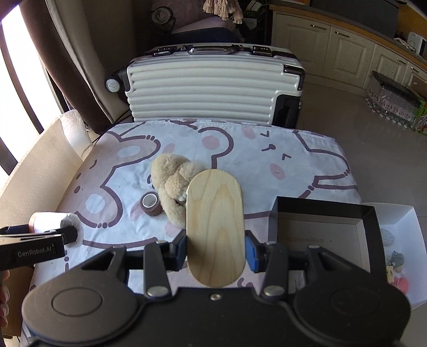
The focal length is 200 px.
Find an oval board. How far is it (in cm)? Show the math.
Position in the image: (215, 227)
Endpoints: (186, 229), (244, 227)
Size in pixels = √((244 − 186)² + (229 − 227)²) = 58 px
Actual size ≈ 3.7 cm
Distance from the camera = focal length × actual size ÷ size in pixels = 200 × 3.7 ÷ 58 = 12.8 cm
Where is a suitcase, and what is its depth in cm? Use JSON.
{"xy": [211, 88], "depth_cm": 45.1}
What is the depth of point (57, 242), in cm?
13.0
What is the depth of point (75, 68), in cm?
35.8
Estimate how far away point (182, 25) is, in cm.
51.8
